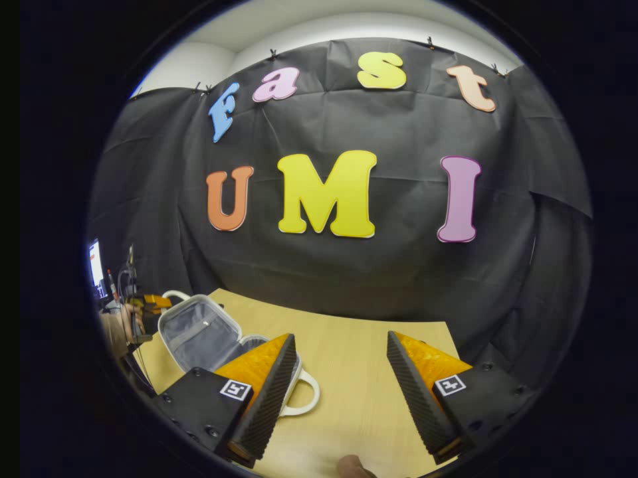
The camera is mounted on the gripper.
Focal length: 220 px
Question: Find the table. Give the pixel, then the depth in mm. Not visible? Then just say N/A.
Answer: (352, 372), 507 millimeters

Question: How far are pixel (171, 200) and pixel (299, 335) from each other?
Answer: Roughly 973 millimeters in a straight line.

